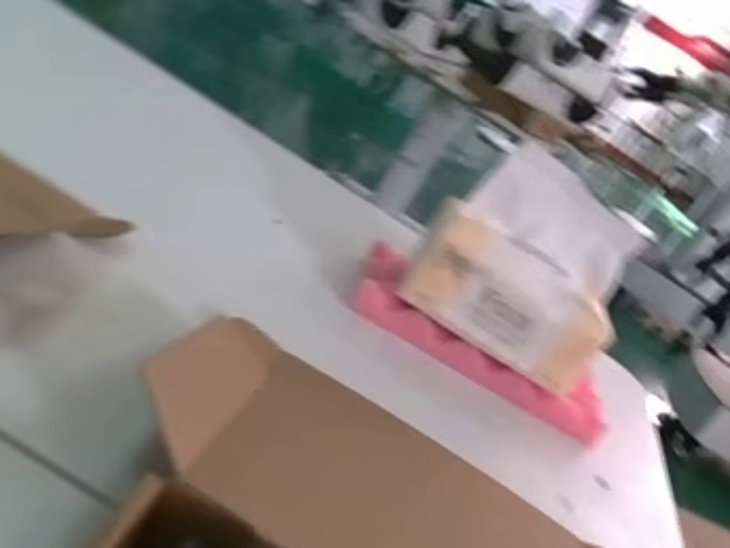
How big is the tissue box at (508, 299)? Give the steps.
True span ≈ 15.7 cm
Edges: (424, 246), (596, 355)
Span in the image = √((596 − 424)² + (355 − 246)²) = 204 px
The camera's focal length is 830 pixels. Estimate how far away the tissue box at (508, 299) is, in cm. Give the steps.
Distance from the camera = focal length × true span ÷ span in the image = 830 × 15.7 ÷ 204 = 63.9 cm
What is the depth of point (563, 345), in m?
0.643
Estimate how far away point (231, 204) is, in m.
0.691
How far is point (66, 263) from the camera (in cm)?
50.5
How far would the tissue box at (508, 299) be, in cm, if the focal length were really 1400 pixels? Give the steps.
Distance from the camera = focal length × true span ÷ span in the image = 1400 × 15.7 ÷ 204 = 107.7 cm
